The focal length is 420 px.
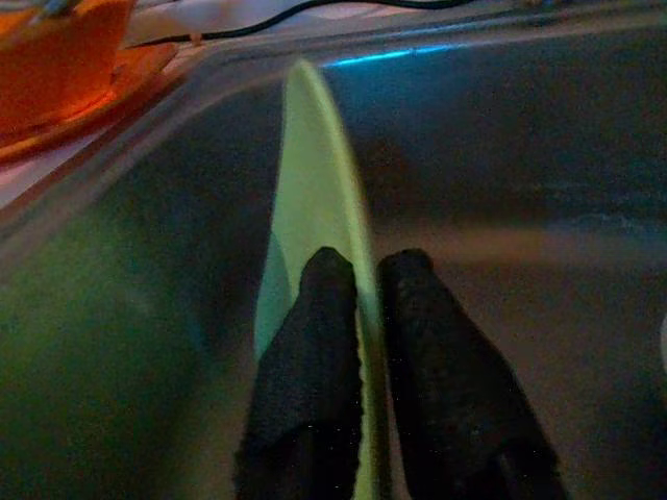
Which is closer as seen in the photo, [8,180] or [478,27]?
[8,180]

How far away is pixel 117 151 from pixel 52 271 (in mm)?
86

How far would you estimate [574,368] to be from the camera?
272 mm

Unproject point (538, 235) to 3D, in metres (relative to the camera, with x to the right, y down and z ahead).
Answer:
(0.170, -0.009, 0.340)

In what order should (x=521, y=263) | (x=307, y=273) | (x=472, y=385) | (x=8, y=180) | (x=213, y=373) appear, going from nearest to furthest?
(x=472, y=385)
(x=307, y=273)
(x=8, y=180)
(x=213, y=373)
(x=521, y=263)

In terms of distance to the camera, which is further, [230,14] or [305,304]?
[230,14]

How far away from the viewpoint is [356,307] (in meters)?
0.080

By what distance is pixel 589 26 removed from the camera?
0.261 m

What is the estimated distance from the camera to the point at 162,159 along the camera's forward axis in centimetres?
25.3

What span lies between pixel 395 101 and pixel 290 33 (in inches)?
5.16

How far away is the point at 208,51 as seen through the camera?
1.163 ft

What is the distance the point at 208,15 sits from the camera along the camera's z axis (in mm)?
390

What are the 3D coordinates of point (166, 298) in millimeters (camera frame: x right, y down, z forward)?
(-102, 32, 253)

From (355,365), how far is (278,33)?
14.74 inches

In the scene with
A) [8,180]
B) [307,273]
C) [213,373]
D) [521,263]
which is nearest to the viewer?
[307,273]

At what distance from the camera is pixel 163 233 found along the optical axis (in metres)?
0.251

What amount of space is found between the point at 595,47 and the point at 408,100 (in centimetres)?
12.1

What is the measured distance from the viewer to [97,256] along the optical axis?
209 millimetres

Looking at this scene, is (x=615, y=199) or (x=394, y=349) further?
(x=615, y=199)

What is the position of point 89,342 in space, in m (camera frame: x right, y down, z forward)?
(-0.118, 0.046, 0.200)

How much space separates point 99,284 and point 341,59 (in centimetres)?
22.0

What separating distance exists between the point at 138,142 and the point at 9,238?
9.5 centimetres

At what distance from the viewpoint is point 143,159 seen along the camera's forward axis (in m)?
0.242
